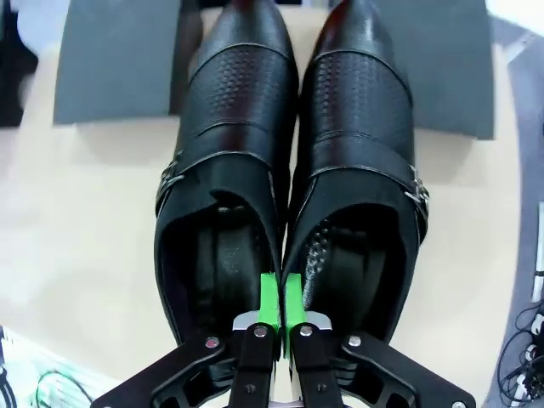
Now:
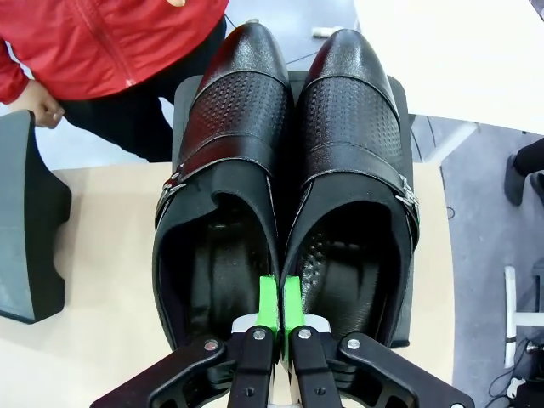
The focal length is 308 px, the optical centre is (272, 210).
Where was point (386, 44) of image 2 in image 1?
out of view
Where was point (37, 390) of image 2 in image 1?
[134, 213]
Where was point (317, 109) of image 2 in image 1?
moved
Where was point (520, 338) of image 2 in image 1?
out of view
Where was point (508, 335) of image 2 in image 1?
[538, 268]
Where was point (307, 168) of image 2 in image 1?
moved
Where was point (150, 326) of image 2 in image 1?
hidden
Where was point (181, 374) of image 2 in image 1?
on the gripper
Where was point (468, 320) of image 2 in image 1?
hidden
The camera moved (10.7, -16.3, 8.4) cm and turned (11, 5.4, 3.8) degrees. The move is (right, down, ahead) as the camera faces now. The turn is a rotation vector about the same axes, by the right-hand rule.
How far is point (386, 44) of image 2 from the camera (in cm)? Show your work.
Match in image 1: out of view, so can't triangulate
Depth ≈ 40.1 cm
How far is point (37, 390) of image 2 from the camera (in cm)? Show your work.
Match in image 1: (134, 213)
Lens distortion: too large to triangulate
Depth ≈ 28.9 cm
